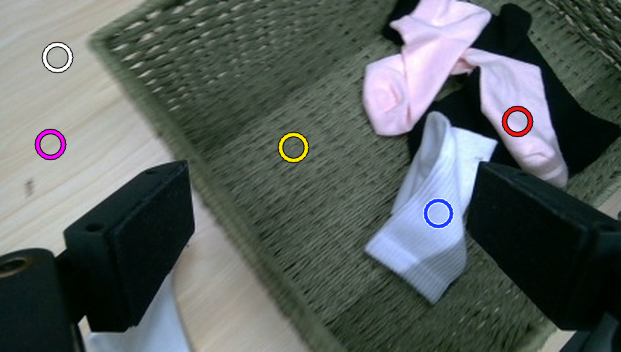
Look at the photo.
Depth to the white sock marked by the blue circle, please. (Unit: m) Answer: 0.231 m.
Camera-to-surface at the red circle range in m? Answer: 0.260 m.
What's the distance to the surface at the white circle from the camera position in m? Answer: 0.298 m.
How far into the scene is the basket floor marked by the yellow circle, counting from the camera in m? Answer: 0.281 m.
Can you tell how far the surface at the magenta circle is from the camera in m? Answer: 0.278 m.
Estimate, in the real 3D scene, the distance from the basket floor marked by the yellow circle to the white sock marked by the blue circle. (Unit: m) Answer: 0.130 m.
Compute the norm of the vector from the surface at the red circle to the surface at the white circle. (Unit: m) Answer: 0.416 m.
